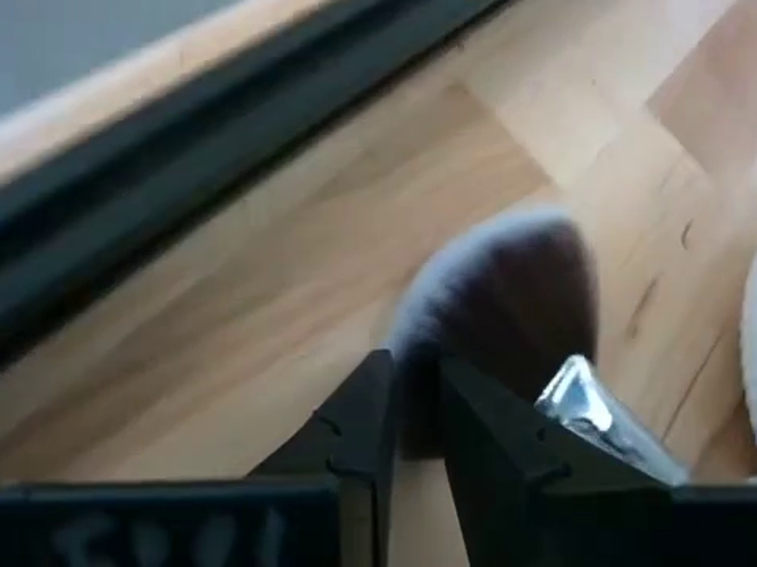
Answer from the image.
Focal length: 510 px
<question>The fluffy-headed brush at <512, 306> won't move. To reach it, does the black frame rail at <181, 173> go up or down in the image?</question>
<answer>down</answer>
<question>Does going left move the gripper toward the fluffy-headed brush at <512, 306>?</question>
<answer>nope</answer>
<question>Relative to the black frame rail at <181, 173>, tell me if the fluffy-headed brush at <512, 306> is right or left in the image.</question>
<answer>right</answer>
